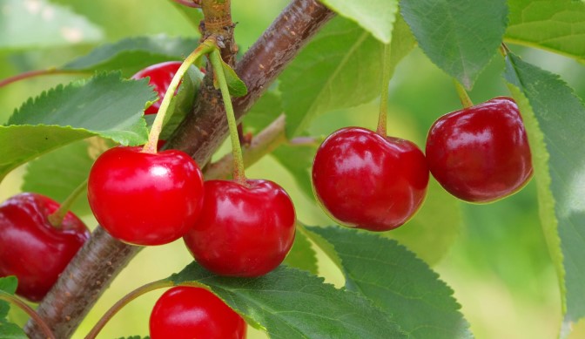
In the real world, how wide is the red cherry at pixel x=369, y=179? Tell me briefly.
About 2.1 centimeters across.
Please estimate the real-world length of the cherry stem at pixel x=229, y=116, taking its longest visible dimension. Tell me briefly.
Approximately 2.4 centimeters.
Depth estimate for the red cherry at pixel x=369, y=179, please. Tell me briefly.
It's about 23.5 centimeters away.
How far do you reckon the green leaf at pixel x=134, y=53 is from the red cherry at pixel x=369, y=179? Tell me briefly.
Roughly 9.9 centimeters in a straight line.
